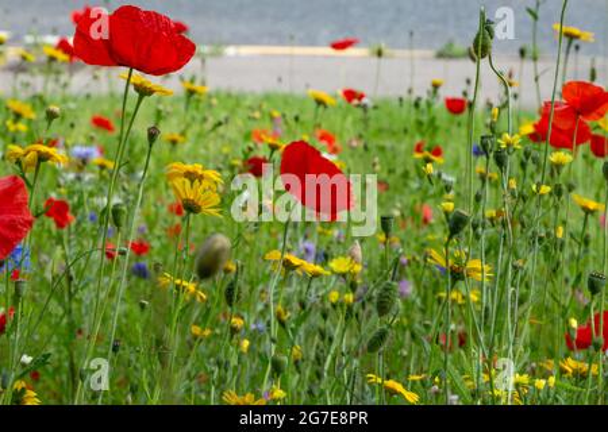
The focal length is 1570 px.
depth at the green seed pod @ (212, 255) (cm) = 71
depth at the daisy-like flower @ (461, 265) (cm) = 102
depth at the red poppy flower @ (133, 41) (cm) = 90
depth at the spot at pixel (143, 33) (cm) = 90
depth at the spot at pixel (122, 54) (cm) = 91
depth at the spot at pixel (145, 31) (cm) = 90
